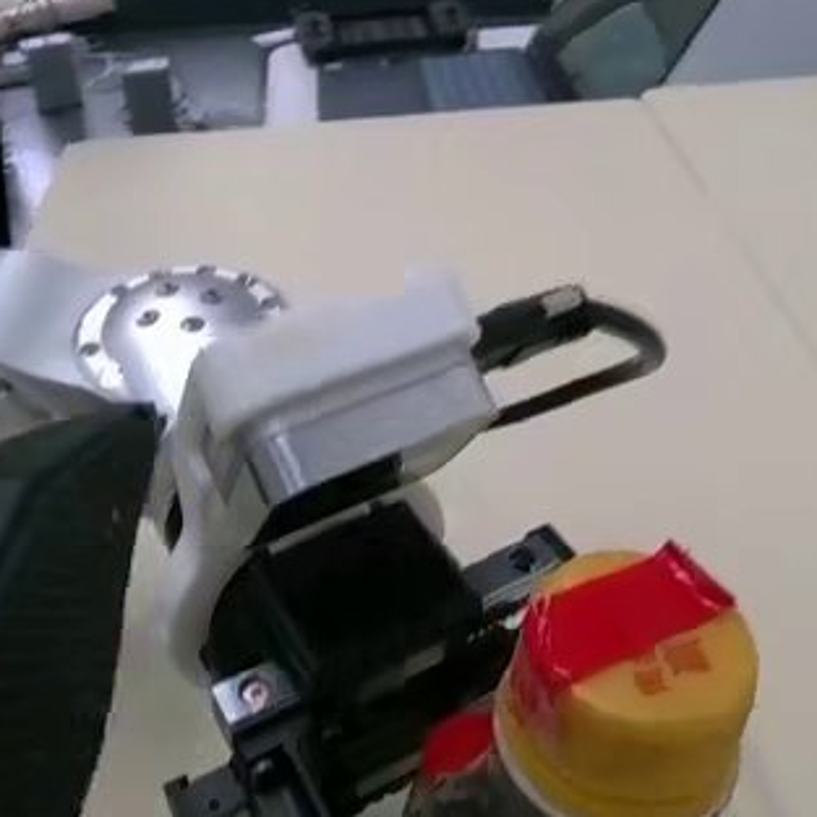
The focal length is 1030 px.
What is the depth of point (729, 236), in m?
0.53
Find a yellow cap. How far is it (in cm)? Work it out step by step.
Pixel: (627, 747)
Edge pixels: (516, 660), (748, 712)
Span in the image = sqrt((748 - 516)^2 + (712 - 660)^2) = 238 px
Real span ≈ 2.8 cm
Distance from the camera = focal length * real span / span in the image = 1030 * 2.8 / 238 = 12.1 cm
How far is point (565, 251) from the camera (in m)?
0.53
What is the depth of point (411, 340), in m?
0.16
